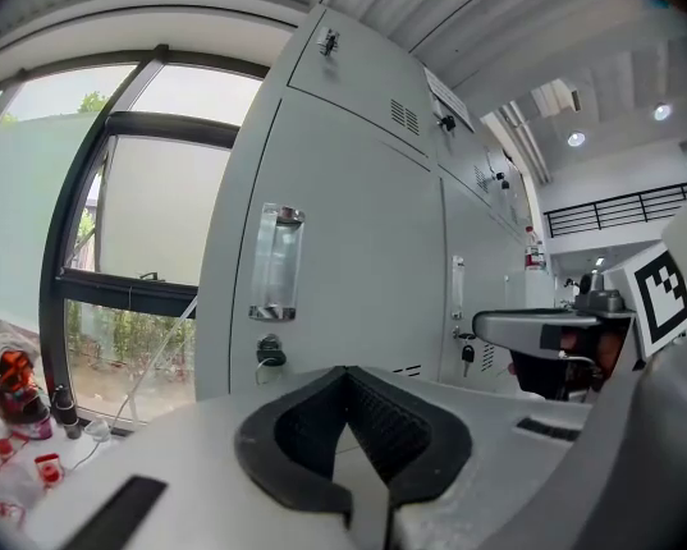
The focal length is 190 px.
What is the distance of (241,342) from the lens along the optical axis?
15.1cm

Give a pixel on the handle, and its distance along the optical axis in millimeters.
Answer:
(276, 261), 172 millimeters

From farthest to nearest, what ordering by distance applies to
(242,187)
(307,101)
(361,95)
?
(361,95) → (307,101) → (242,187)

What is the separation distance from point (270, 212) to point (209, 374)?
0.155 metres

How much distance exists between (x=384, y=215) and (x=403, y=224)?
35mm

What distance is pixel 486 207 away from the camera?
416mm

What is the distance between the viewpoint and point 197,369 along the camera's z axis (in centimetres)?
13.1

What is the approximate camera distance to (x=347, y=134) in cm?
22.2

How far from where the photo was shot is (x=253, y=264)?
6.37 inches

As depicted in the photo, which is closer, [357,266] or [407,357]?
[357,266]

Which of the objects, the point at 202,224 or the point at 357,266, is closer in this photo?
the point at 357,266

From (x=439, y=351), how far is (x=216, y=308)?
0.301 meters

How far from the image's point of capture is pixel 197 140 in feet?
2.407

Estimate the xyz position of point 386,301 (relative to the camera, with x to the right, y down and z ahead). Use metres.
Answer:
(0.053, 0.032, 0.230)

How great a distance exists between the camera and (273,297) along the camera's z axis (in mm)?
168

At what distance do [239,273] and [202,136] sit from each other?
1.109 meters

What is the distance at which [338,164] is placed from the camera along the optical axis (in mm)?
212

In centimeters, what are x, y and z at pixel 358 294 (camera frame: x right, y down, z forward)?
(1.7, 2.2, 21.2)
